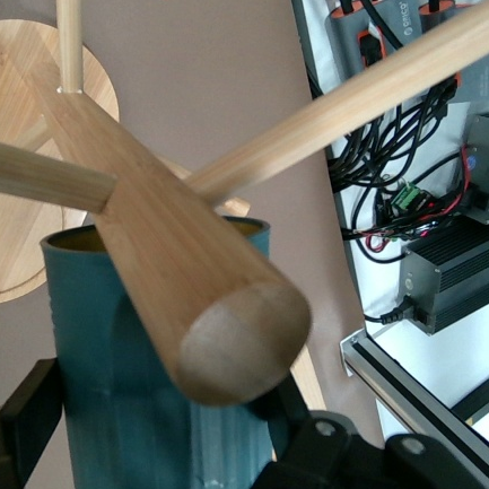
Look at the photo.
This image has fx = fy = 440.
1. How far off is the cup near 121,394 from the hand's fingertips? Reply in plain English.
Distance from the claw tips to the cup near 121,394 is estimated at 0.061 metres.
